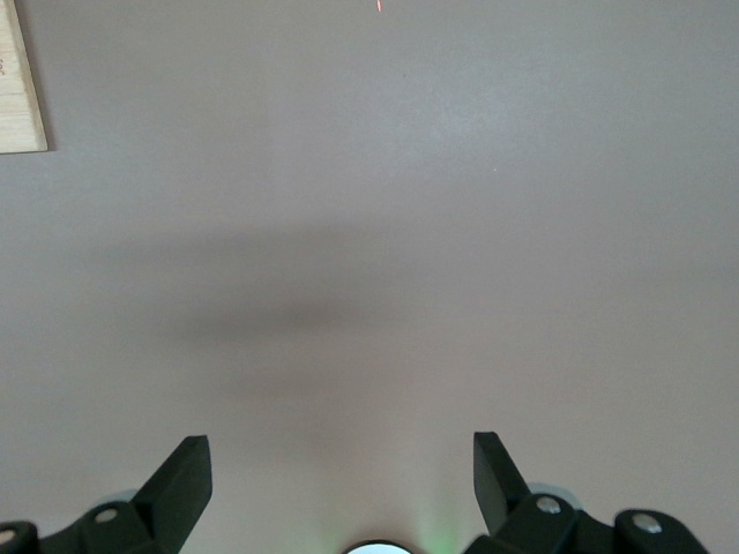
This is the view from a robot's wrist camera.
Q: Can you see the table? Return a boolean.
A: True
